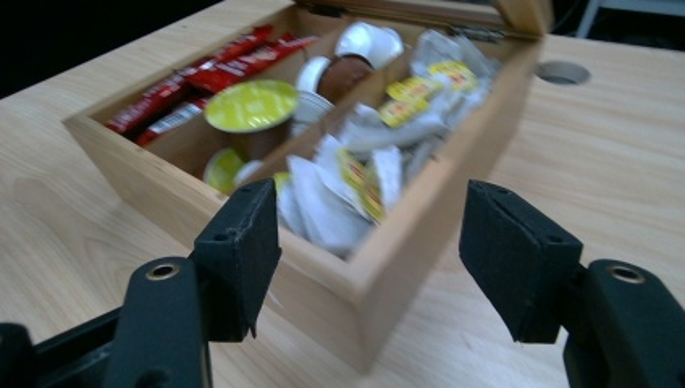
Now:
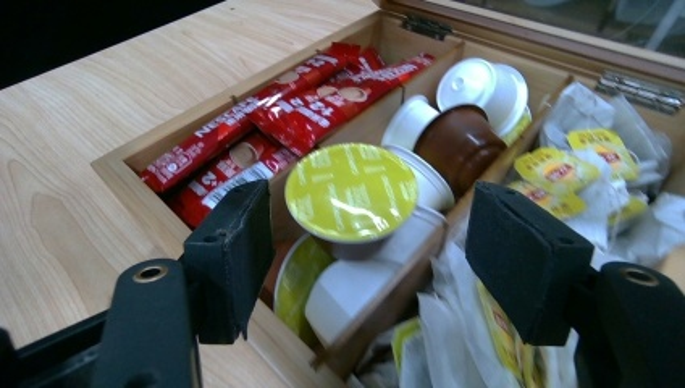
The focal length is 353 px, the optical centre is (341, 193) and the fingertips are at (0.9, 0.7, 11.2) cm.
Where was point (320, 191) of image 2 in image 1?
[230, 107]
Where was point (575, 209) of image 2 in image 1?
[423, 109]
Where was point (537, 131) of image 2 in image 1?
[405, 67]
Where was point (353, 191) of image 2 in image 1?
[252, 104]
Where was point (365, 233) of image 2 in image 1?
[259, 124]
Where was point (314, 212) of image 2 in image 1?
[224, 118]
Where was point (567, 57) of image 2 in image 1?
[427, 17]
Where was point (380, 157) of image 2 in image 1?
[275, 85]
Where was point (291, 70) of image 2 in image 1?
[220, 48]
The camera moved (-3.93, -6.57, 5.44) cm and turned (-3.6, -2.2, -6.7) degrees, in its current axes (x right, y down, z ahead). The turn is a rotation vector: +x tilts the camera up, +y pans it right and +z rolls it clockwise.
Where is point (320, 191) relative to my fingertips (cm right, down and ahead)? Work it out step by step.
Same point in image 1: (230, 107)
Lens distortion: small
Corrected for the turn = (230, 107) rotated by (3.6, 2.2, 6.7) degrees = (255, 72)
Shift in y = 72 - 191 = -119 px
Pixels from centre = 72 - 193 = -121 px
Depth = (focal length * move down - pixels from centre * move ahead) / shift = (353 * (-6.57) - (-121) * 5.44) / (-119) = (-2319.21 - (-658.24)) / (-119) = -1660.97 / (-119) = 14.0 cm
Right of the camera = (x - centre x) * depth / focal length = (320 - 341) * 14.0 / 353 = -0.8 cm
Down from the camera = (y - centre y) * depth / focal length = (191 - 193) * 14.0 / 353 = -0.1 cm
From the fingertips = (right, down, depth) - fingertips = (-0.8, -0.1, 14.0) - (0.9, 0.7, 11.2) = (-1.7, -0.8, 2.8) cm
Would the fingertips close on that exact spot? no
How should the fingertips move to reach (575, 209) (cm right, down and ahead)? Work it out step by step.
Same point in image 1: (423, 109)
Lens distortion: small
Corrected for the turn = (423, 109) rotated by (3.6, 2.2, 6.7) degrees = (450, 96)
Shift in x = 450 - 575 = -125 px
Pixels from centre = 450 - 341 = 109 px
Depth = (focal length * move right - pixels from centre * move ahead) / shift = (353 * (-3.93) - 109 * 5.44) / (-125) = (-1387.29 - 592.96) / (-125) = -1980.25 / (-125) = 15.8 cm
Right of the camera = (x - centre x) * depth / focal length = (575 - 341) * 15.8 / 353 = 10.5 cm
Down from the camera = (y - centre y) * depth / focal length = (209 - 193) * 15.8 / 353 = 0.7 cm
From the fingertips = (right, down, depth) - fingertips = (10.5, 0.7, 15.8) - (0.9, 0.7, 11.2) = (9.6, 0.0, 4.6) cm
Would the fingertips close on that exact spot? no
